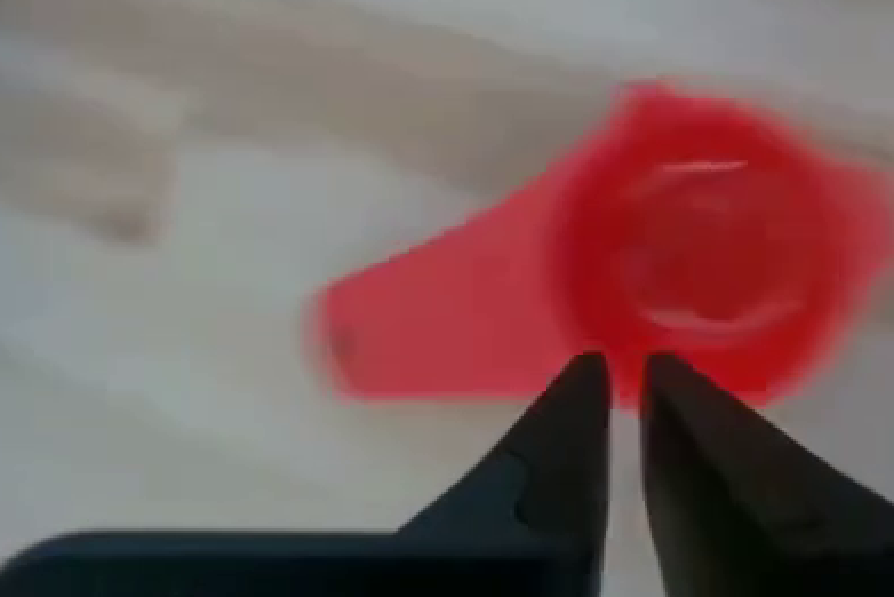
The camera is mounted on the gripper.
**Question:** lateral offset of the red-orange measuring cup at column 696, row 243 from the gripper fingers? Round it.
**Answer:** right: 0.02 meters

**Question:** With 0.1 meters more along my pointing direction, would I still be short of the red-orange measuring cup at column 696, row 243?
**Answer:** no

